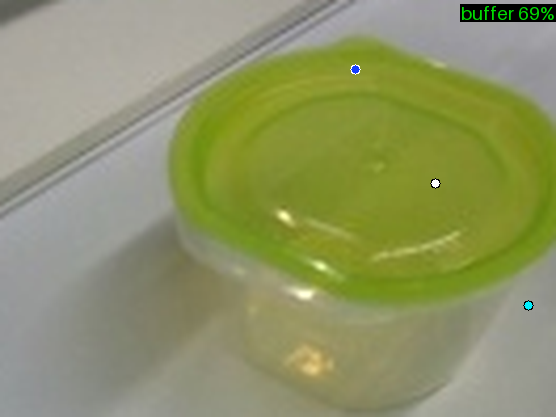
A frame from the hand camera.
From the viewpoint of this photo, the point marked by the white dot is 24.5 cm away.
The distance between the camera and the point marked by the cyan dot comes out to 28.6 cm.
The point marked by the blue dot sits 27.4 cm from the camera.
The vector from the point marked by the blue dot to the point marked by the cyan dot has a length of 9.2 cm.
